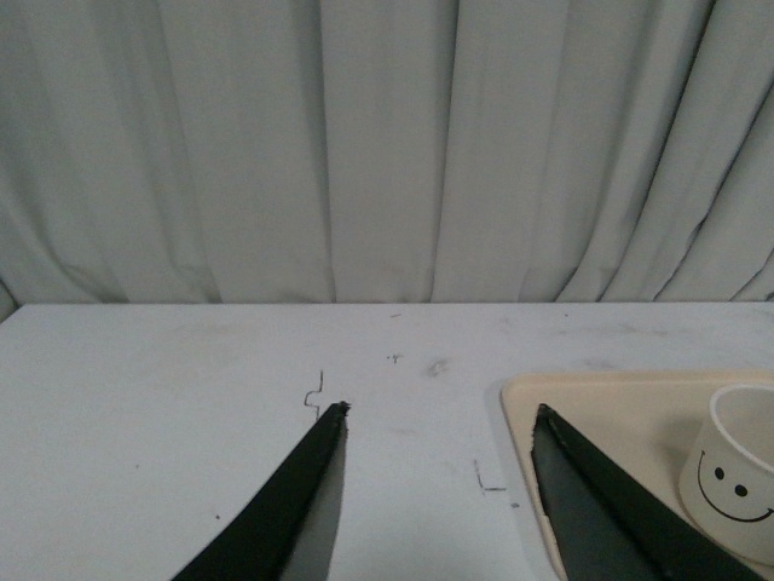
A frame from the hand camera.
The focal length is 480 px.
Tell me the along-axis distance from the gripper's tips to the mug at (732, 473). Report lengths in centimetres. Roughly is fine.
13
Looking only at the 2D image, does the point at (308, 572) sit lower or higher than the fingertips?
lower
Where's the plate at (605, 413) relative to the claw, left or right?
right
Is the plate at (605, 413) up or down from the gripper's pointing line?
down
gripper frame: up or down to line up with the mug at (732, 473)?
down
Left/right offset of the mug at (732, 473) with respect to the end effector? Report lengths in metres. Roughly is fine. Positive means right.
0.22
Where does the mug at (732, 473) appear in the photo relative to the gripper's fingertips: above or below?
below
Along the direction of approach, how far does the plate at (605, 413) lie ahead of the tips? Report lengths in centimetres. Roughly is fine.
26
